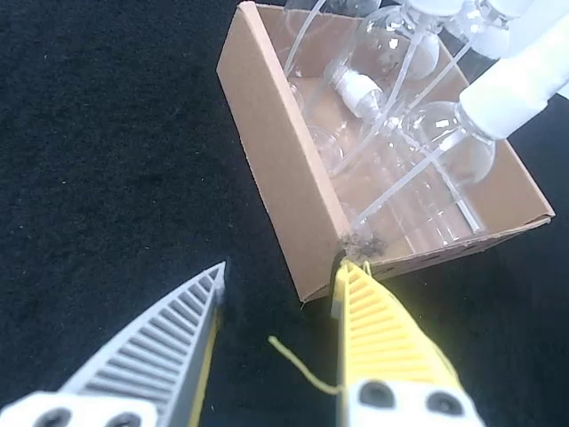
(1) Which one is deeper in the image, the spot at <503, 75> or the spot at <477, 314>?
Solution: the spot at <477, 314>
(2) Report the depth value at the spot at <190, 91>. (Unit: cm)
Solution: 25 cm
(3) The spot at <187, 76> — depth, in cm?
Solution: 26 cm
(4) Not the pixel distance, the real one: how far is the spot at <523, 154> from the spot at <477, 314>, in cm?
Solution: 18 cm
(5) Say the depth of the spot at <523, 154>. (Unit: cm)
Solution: 35 cm
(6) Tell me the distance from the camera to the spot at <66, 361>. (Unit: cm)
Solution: 16 cm
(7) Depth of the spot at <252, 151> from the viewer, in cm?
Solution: 24 cm
